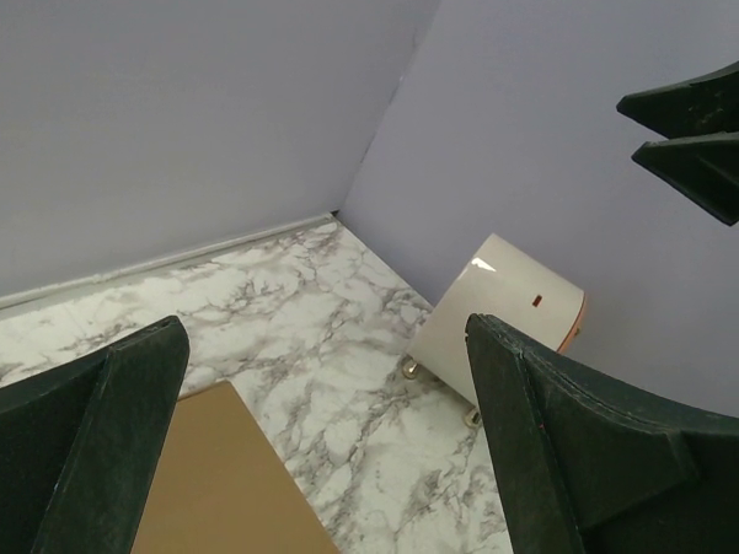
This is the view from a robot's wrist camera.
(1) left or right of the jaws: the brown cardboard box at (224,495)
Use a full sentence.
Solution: Relative to my fingers, the brown cardboard box at (224,495) is on my left.
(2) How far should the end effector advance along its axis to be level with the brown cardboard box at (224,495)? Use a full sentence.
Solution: Along the gripper's pointing direction, the brown cardboard box at (224,495) lies ahead of the fingertips by 5.2 centimeters.
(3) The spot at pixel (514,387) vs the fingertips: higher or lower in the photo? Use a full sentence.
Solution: The spot at pixel (514,387) is lower in the photo.
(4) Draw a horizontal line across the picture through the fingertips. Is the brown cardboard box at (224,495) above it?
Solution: No.
